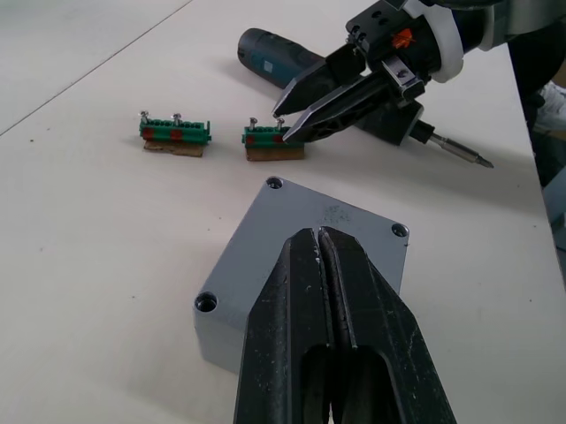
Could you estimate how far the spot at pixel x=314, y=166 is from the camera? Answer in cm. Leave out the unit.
25.9
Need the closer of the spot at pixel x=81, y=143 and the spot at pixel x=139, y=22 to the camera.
spot at pixel x=81, y=143
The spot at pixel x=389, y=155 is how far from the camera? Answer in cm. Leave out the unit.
27.9
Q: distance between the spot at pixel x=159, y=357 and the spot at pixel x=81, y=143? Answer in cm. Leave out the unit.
16.6
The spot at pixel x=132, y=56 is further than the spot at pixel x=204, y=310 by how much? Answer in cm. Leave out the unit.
18.8
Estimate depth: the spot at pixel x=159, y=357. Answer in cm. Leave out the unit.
16.4
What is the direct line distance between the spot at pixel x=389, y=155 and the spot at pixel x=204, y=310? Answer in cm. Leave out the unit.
20.4
